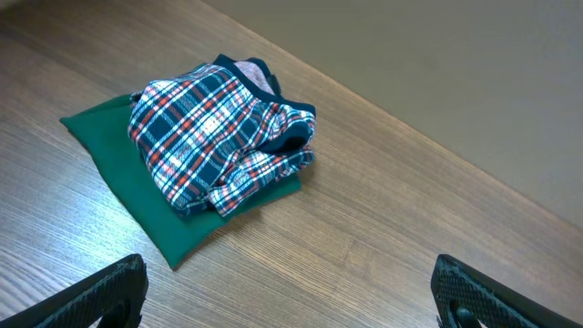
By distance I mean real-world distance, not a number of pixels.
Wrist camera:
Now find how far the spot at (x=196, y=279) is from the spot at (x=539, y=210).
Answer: 68.0 centimeters
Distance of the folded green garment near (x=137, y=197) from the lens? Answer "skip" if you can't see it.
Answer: 35.8 centimeters
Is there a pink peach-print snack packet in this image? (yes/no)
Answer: no
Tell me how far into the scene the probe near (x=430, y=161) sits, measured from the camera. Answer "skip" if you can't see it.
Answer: skip
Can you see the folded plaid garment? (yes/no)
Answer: yes
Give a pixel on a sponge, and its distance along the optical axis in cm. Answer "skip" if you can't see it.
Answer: skip
